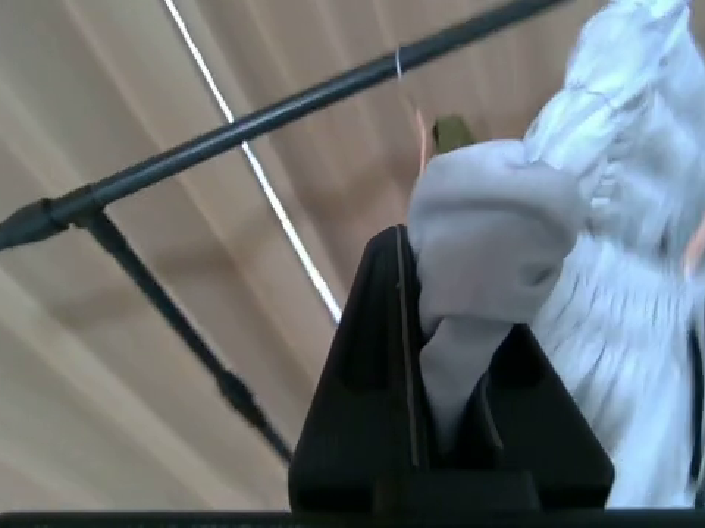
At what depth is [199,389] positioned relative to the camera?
83.9cm

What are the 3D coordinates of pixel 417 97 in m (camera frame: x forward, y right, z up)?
(0.682, 0.094, 0.240)

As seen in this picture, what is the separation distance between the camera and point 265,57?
0.61 metres

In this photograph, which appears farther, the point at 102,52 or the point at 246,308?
the point at 246,308

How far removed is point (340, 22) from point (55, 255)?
487 mm

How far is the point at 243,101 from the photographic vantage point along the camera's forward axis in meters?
0.64

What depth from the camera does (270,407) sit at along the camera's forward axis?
3.034 ft

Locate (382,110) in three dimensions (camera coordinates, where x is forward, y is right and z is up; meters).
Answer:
(0.679, 0.043, 0.219)

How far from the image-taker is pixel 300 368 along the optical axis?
0.90m

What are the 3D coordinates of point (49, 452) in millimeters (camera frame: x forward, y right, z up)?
(840, -516, -322)

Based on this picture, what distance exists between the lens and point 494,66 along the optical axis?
684 mm

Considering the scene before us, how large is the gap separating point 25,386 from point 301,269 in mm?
457

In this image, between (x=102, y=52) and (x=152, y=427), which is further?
(x=152, y=427)

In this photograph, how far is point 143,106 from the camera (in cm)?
60.7

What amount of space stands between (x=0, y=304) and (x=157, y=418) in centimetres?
31.2

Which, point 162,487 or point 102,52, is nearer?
point 102,52

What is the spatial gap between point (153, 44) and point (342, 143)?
26.3cm

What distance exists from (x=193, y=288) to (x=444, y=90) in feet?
1.58

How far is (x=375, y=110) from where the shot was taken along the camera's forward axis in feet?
2.22

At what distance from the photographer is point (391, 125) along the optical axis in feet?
2.27

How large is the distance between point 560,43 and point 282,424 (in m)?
0.84
